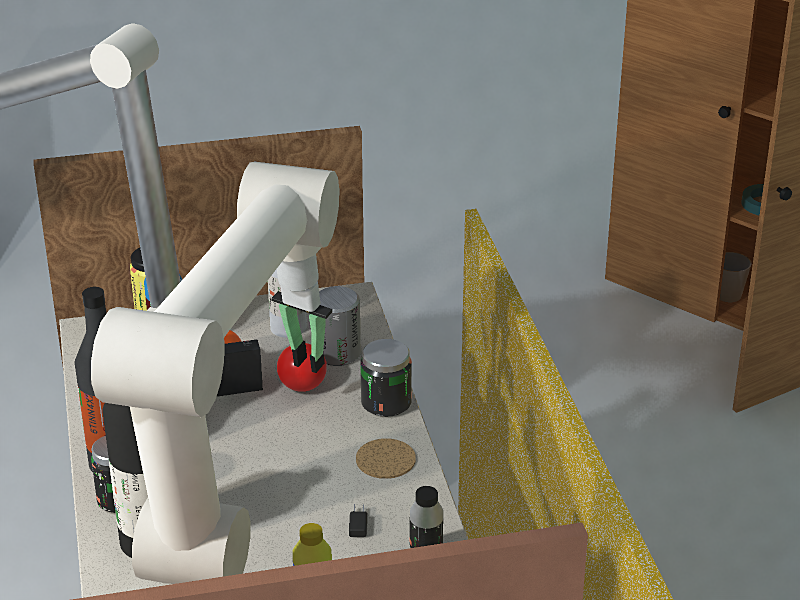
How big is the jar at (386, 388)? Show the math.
Physical size ≈ 11.8 cm
Endpoints: (386, 339), (386, 416)
Size in pixels = 416 - 339 = 77 px
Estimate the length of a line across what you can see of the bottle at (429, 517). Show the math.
Physical size ≈ 4.3 cm
Endpoints: (410, 517), (442, 517)
Size in pixels = 442 - 410 = 32 px
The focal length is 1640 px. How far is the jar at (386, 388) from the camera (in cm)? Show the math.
Depth = focal length · physical size / size in pixels = 1640 · 11.8 / 77 = 251.3 cm
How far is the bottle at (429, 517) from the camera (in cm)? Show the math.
Depth = focal length · physical size / size in pixels = 1640 · 4.3 / 32 = 220.4 cm
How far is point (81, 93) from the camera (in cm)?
499.3
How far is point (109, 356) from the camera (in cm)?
177.2
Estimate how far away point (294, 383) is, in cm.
253.6
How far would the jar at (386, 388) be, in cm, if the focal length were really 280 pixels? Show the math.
Depth = focal length · physical size / size in pixels = 280 · 11.8 / 77 = 42.9 cm
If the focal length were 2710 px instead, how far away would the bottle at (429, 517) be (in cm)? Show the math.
Depth = focal length · physical size / size in pixels = 2710 · 4.3 / 32 = 364.2 cm
